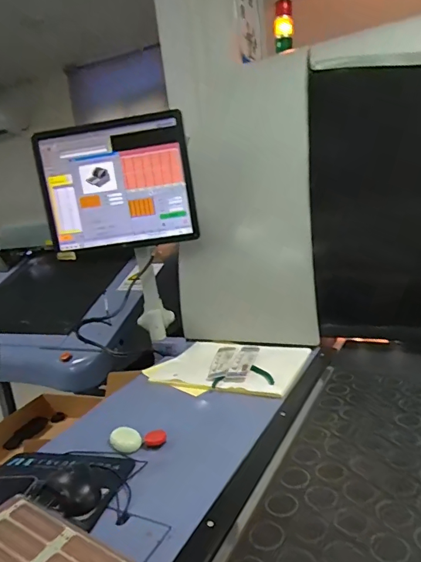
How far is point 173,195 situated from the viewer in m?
1.09

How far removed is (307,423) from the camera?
0.75m

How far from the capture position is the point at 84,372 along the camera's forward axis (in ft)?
5.76

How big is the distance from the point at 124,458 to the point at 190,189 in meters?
0.66

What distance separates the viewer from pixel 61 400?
1736 millimetres

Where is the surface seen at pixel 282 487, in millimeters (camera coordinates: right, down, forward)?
(99, 283, 606)

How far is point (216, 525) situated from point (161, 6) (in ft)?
7.35

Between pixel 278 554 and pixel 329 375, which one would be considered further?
pixel 329 375

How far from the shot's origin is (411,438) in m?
0.68

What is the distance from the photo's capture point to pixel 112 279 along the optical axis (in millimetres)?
2141

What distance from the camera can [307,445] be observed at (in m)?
0.69

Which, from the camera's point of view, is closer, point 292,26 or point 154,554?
point 154,554

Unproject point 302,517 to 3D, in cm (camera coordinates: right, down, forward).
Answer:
(11.6, 29.5, 55.3)

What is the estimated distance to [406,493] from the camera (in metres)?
0.57

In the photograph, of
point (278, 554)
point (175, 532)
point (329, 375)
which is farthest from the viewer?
point (329, 375)

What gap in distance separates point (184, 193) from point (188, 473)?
0.67m

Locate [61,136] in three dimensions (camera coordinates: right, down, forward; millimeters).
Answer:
(-384, -372, 1137)

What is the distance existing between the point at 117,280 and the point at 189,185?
1125mm

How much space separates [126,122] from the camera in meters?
1.13

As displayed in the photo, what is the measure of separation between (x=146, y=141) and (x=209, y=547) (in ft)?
2.96

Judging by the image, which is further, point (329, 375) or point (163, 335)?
point (163, 335)

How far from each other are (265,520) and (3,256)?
7.455ft

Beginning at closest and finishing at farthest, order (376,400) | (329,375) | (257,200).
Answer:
(376,400) → (329,375) → (257,200)
